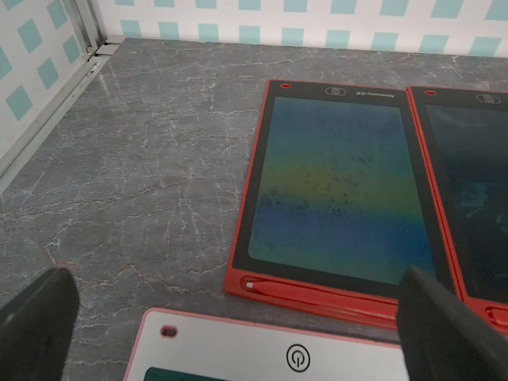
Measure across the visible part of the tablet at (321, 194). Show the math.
Physical size: about 15.3 cm
Edge pixels: (248, 178), (436, 219)
Size in pixels = sqrt((436 - 248)^2 + (219 - 178)^2) = 192 px
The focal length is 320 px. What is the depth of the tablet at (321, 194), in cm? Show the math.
Depth = focal length * physical size / size in pixels = 320 * 15.3 / 192 = 25.5 cm
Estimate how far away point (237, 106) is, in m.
0.394
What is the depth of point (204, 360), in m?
0.189
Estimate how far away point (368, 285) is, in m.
0.218
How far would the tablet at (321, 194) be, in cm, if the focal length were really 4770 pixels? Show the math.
Depth = focal length * physical size / size in pixels = 4770 * 15.3 / 192 = 380.1 cm
